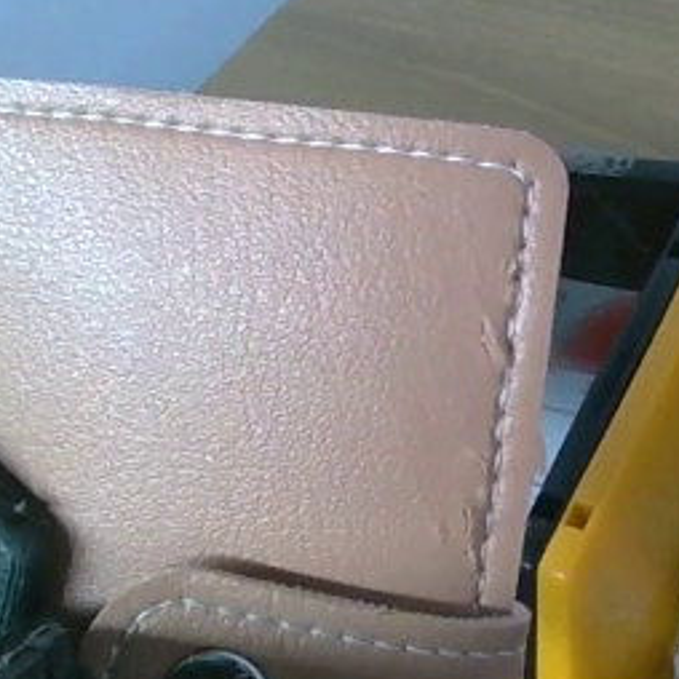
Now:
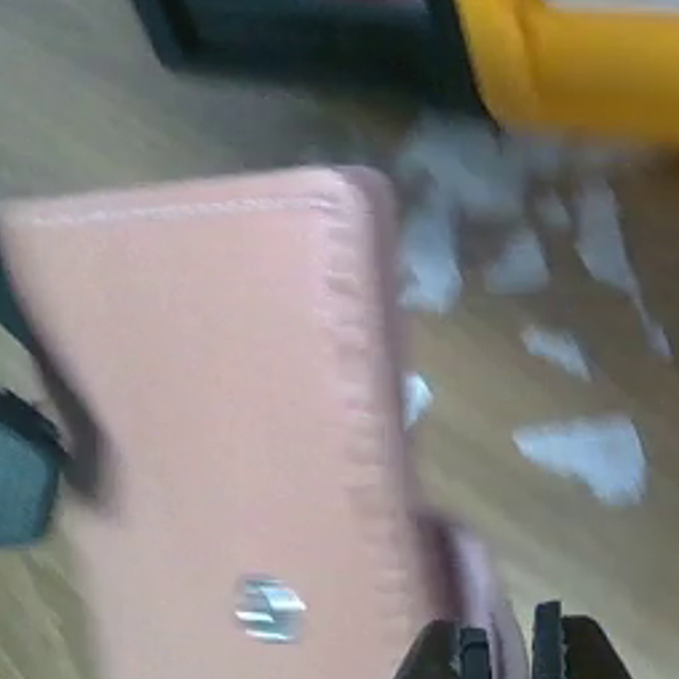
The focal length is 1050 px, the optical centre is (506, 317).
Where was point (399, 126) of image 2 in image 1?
out of view
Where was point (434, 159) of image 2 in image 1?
out of view
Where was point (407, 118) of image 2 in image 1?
out of view
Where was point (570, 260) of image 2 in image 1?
out of view
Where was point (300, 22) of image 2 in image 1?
hidden
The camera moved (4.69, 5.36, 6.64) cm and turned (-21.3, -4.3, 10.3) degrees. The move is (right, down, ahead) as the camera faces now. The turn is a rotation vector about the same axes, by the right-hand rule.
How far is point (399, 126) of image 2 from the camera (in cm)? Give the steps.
Match in image 1: out of view, so can't triangulate
Depth by eye ≈ 29.5 cm
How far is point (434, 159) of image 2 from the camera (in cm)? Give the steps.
Match in image 1: out of view, so can't triangulate
Depth by eye ≈ 28.6 cm
